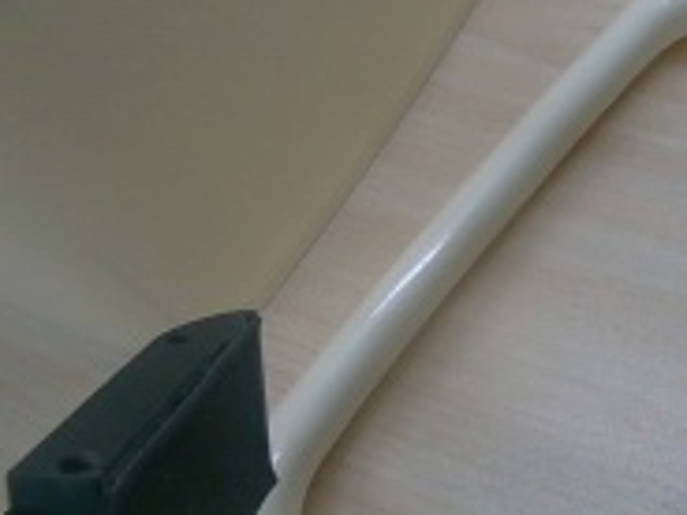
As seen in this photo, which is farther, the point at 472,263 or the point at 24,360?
the point at 24,360

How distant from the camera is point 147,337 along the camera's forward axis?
0.556 feet

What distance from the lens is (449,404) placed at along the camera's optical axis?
14.6 centimetres

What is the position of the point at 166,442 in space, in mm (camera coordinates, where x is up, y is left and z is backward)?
(-16, 15, -73)

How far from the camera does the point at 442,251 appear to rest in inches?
6.24

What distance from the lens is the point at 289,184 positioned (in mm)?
167

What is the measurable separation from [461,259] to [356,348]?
0.089 ft

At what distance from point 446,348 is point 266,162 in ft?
0.16

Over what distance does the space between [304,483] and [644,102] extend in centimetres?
10.5

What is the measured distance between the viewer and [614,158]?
6.41 inches

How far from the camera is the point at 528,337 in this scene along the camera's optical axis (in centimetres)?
14.8

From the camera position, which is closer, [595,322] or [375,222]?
[595,322]

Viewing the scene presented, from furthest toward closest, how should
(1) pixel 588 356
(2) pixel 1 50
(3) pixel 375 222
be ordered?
(3) pixel 375 222 → (1) pixel 588 356 → (2) pixel 1 50

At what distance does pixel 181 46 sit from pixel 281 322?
5.8cm

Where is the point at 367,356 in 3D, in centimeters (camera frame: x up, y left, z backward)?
(-1.9, -0.5, -15.3)

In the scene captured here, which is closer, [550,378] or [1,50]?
[1,50]

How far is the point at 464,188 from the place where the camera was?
0.17m

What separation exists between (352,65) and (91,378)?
0.278 feet

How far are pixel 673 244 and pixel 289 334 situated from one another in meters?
0.08

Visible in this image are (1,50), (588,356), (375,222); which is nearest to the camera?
(1,50)

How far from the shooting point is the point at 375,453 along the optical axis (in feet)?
0.48

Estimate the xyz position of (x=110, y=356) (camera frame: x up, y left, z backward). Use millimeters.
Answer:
(-21, 48, -181)

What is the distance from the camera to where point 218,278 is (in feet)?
0.53
